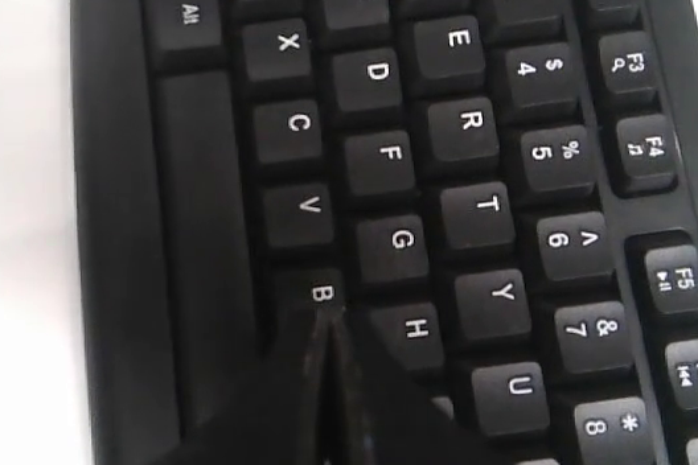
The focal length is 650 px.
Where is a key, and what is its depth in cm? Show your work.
Pixel: (181, 3)
Edge pixels: (147, 27), (220, 17)
Size in the image = √((220 - 147)² + (27 - 17)²) = 74 px
Physical size ≈ 1.7 cm
Distance from the camera = focal length × physical size / size in the image = 650 × 1.7 / 74 = 14.9 cm
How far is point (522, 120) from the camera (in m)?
0.142
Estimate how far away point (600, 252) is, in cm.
13.5
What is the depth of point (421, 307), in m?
0.134
